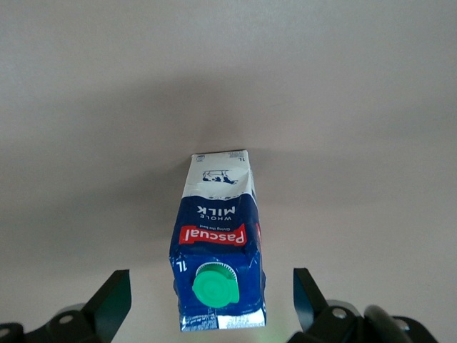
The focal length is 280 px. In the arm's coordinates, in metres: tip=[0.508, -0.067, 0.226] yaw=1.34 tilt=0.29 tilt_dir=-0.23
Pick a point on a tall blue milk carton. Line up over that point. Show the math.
Tall blue milk carton: at (215, 246)
Where the gripper would land: (218, 160)
Offset right in the picture ~ -0.001 m
Offset up in the picture ~ -0.020 m
Picture right, in the arm's axes = (cos(yaw), sin(yaw)) = (cos(1.34), sin(1.34)) = (0.229, 0.973)
Picture up, in the arm's axes = (-sin(yaw), cos(yaw)) = (-0.973, 0.229)
Move = offset right * picture right + offset up * picture up = -0.001 * (0.229, 0.973) + (-0.020) * (-0.973, 0.229) = (0.019, -0.006) m
Goal = tip + move = (0.508, -0.067) + (0.019, -0.006) = (0.527, -0.073) m
Distance to move = sqrt(0.019**2 + (-0.006)**2) = 0.01992 m
Lined up before the move (within 0.02 m)? 0.01992 < 0.02, so yes
